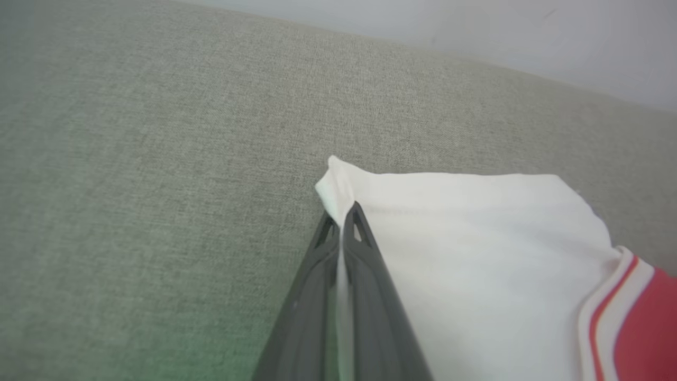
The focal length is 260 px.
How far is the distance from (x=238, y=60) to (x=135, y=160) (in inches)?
2.95

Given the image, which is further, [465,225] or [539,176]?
[539,176]

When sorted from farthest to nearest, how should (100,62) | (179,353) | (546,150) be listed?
1. (546,150)
2. (100,62)
3. (179,353)

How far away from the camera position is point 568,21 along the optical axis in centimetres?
28.5

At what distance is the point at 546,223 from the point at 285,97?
139mm

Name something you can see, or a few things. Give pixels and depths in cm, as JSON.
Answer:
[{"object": "pale wall", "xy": [529, 43], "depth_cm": 31.1}]

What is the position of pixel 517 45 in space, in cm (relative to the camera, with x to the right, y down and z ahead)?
(22.7, -19.7, 31.5)

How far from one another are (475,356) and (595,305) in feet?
0.207

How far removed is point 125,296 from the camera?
0.259ft

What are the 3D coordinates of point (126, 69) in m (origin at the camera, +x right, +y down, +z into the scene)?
(-0.104, -0.064, 0.121)

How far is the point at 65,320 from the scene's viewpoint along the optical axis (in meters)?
0.073

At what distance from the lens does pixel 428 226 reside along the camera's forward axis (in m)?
0.107

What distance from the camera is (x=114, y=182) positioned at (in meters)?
0.094

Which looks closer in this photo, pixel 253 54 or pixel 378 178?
pixel 378 178

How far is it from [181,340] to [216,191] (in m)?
0.052

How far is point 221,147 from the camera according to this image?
10.8cm

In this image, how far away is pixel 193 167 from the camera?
0.335 feet

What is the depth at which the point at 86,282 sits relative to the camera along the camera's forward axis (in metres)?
0.079
